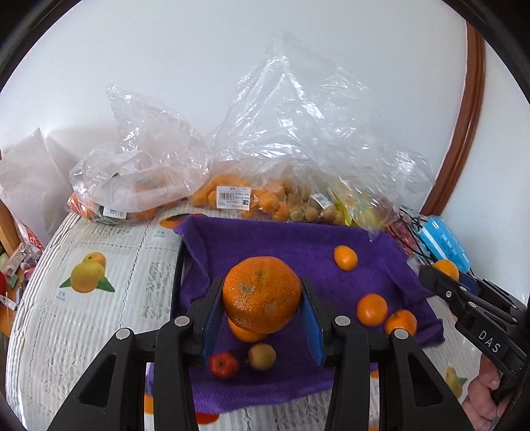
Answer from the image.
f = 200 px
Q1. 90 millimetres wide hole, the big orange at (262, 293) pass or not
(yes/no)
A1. Yes

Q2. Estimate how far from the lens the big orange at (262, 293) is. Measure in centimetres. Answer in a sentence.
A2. The big orange at (262, 293) lies at roughly 9.2 centimetres from the camera.

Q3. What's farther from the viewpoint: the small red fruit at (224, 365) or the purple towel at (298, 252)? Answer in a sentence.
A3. Depth comparison of the small red fruit at (224, 365) and the purple towel at (298, 252): the farther is the purple towel.

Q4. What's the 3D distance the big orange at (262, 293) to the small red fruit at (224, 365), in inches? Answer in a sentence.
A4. The real-world distance between the big orange at (262, 293) and the small red fruit at (224, 365) is approximately 3.8 inches.

